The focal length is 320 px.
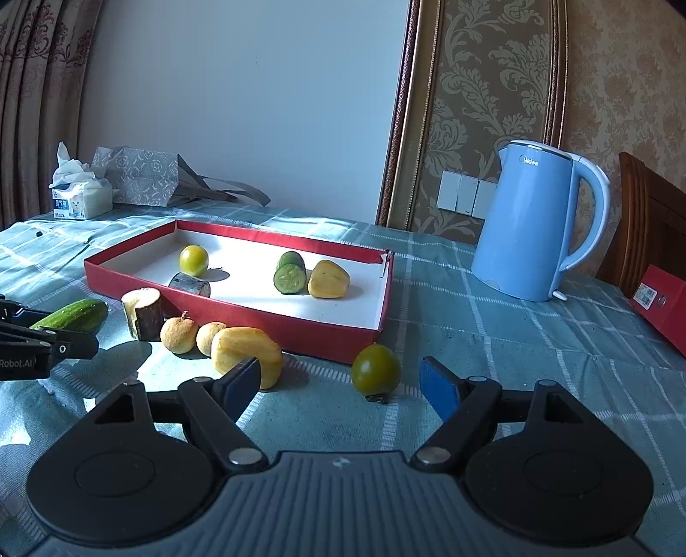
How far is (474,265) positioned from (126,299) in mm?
479

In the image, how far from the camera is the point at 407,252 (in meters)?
0.536

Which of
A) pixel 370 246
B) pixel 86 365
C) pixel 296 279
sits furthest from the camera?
pixel 370 246

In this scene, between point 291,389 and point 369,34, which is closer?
point 291,389

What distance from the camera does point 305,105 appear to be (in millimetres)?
733

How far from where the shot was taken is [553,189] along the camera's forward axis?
0.369 metres

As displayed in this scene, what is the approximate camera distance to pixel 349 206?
79.4 centimetres

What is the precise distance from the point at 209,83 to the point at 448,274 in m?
0.858

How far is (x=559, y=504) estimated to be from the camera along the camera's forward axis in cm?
3.5

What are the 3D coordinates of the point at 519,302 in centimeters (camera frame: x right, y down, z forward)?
(25.9, 2.5, 41.0)

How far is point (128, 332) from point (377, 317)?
0.235m

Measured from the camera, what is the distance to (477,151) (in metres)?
0.643

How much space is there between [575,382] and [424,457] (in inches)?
11.54

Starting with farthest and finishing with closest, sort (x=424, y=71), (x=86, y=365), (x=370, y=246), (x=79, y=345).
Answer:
(x=424, y=71) > (x=370, y=246) > (x=86, y=365) > (x=79, y=345)

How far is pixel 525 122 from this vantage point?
0.590m

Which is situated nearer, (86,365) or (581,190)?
(86,365)

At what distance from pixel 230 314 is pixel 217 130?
0.789 meters

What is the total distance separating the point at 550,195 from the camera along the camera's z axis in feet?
1.224

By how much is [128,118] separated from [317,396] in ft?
3.862

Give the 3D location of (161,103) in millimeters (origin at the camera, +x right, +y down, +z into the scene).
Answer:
(-581, -594, 804)

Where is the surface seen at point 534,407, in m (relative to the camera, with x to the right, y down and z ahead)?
(0.052, 0.032, 0.069)

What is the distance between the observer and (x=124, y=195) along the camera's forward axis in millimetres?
581

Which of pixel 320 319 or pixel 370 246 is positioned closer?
pixel 320 319
